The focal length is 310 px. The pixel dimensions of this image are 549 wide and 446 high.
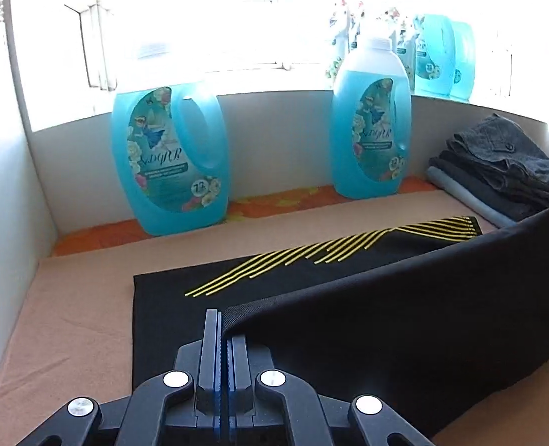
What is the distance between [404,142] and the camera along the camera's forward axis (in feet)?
1.711

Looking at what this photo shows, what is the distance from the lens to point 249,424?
6.4 centimetres

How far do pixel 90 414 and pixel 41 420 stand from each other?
0.746ft

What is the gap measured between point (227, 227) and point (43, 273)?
11.28 inches

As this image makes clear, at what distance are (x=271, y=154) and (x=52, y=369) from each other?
453mm

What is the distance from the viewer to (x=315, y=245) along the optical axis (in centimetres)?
39.4

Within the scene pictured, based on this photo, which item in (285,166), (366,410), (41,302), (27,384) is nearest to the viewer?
(366,410)

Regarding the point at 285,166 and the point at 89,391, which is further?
the point at 285,166

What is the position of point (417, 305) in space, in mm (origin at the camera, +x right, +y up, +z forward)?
(70, -38, 133)

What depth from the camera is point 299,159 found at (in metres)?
0.542

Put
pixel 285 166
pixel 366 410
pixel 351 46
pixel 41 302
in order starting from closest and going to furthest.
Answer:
pixel 366 410 → pixel 41 302 → pixel 285 166 → pixel 351 46

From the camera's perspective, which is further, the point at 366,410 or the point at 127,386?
the point at 127,386

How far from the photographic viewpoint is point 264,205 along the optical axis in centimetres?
52.2

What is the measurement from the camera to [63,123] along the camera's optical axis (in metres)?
0.381

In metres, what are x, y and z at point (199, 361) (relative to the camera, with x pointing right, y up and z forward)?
(-0.023, -0.044, 0.088)

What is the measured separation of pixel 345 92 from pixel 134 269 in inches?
16.21

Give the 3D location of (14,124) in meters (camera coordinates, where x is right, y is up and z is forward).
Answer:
(-0.374, 0.156, 0.317)

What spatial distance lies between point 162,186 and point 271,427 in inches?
15.35

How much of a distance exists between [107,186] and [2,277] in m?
0.237

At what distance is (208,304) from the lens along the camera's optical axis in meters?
0.310

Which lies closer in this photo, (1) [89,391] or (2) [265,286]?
(1) [89,391]

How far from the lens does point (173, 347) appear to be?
0.843 feet

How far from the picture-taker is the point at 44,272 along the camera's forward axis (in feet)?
1.147
